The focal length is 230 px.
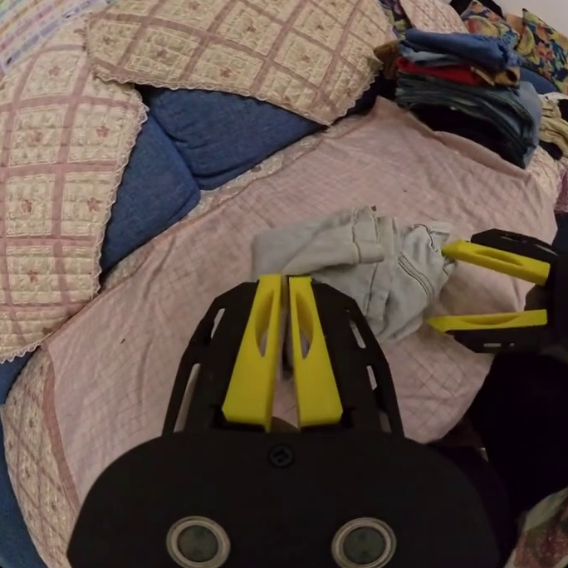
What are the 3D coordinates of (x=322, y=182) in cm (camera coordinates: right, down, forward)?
(11.0, -28.9, 62.1)

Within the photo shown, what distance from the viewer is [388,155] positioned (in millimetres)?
630

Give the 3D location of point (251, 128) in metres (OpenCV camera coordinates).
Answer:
(-0.105, -0.490, 0.634)

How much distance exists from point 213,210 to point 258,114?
34.0 cm

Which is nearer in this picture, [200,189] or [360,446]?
[360,446]

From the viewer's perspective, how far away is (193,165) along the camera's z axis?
2.217 ft

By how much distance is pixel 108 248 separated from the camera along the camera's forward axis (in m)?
0.564

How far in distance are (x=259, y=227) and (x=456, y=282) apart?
0.466 meters

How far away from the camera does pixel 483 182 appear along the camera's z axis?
0.496 metres

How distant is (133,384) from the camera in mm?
411

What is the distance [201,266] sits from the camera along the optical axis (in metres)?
0.550

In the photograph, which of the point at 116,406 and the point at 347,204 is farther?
the point at 347,204

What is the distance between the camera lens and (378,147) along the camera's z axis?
2.184 ft

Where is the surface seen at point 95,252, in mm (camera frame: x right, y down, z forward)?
(-528, -83, 521)

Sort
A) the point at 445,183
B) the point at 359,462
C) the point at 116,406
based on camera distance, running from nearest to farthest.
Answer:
the point at 359,462
the point at 116,406
the point at 445,183

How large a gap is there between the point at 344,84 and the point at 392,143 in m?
0.304

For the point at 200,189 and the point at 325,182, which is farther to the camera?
the point at 200,189

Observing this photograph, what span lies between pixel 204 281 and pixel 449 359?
0.525 m

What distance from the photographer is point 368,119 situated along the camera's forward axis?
0.787m

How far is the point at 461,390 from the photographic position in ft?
0.995

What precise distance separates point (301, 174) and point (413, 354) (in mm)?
572

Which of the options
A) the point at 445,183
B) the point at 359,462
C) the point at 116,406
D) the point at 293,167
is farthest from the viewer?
the point at 293,167

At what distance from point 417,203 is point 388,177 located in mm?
128
